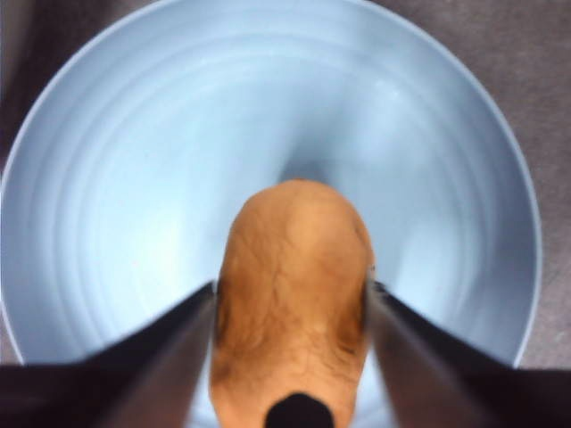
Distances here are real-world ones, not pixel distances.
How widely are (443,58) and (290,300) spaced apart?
0.10m

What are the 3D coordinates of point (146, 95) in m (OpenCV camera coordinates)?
(-0.056, -0.045, 0.154)

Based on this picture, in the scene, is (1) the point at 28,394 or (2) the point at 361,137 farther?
(2) the point at 361,137

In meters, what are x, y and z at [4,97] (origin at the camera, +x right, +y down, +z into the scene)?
(-0.101, -0.040, 0.141)

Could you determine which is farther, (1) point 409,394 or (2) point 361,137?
(2) point 361,137

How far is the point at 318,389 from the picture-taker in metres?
0.10

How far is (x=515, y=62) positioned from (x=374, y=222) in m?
0.09

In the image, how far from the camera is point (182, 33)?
0.471 ft

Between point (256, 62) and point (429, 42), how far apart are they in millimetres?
62

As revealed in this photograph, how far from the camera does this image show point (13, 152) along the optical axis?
0.14 meters

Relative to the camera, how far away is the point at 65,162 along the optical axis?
153mm

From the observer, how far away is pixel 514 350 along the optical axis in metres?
0.15

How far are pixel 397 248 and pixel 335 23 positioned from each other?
8.9 cm

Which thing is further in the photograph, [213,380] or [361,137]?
[361,137]

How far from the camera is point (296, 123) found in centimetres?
16.1

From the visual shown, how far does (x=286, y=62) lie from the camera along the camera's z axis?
153mm

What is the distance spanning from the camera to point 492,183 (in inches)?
5.97

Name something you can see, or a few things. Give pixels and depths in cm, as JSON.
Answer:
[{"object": "orange-brown potato", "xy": [290, 295], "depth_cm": 11.1}, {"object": "light-blue plate", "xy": [135, 134], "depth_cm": 15.9}]
